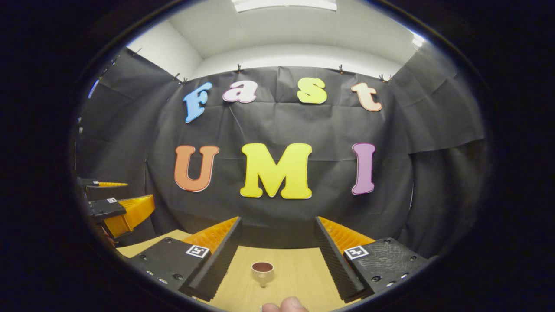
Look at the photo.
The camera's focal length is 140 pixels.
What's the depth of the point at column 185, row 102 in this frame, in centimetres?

76.6 cm.

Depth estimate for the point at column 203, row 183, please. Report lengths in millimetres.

659 mm.

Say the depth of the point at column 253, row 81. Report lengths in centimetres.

81.8 cm.

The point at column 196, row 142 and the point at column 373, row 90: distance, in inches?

51.6 in.

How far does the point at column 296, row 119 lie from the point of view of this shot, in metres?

0.732 m.

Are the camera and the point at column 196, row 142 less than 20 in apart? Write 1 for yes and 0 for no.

0

